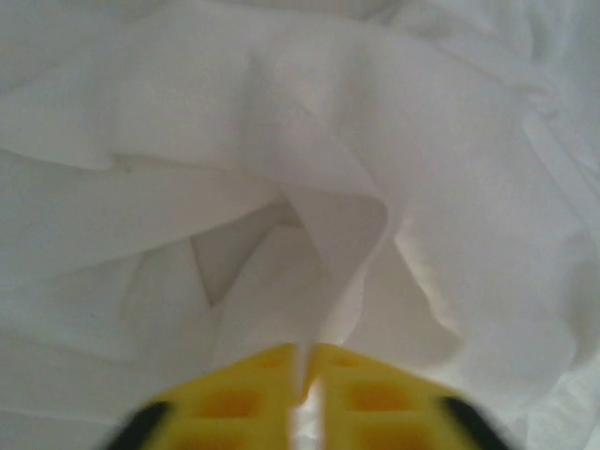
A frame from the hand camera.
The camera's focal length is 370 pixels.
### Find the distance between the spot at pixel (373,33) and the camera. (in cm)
It's 14.0 centimeters away.

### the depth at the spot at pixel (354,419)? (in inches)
About 2.3 inches.

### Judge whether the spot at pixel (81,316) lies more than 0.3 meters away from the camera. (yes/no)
no

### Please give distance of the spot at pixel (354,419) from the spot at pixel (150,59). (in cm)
Close to 11.8 centimeters.

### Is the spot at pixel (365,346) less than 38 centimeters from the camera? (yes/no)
yes

